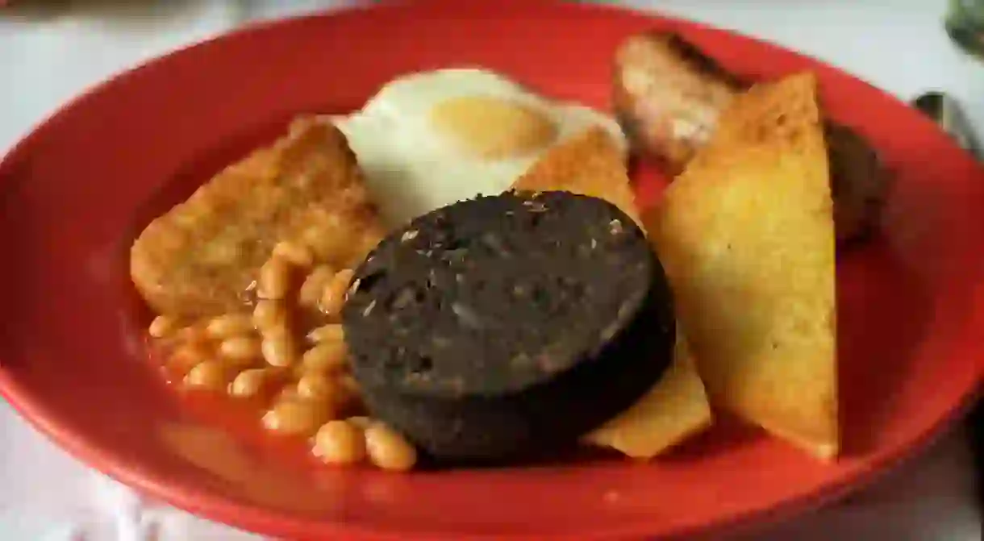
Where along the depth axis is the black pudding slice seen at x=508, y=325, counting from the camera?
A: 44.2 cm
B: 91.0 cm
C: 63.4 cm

A

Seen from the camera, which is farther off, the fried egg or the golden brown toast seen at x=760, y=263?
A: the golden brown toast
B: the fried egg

B

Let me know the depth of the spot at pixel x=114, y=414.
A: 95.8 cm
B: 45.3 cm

B

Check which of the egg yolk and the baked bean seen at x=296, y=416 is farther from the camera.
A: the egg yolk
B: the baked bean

A

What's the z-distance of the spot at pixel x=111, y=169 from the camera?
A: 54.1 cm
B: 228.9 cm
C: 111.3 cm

A

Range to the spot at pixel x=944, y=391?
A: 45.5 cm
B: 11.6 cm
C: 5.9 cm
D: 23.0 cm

A

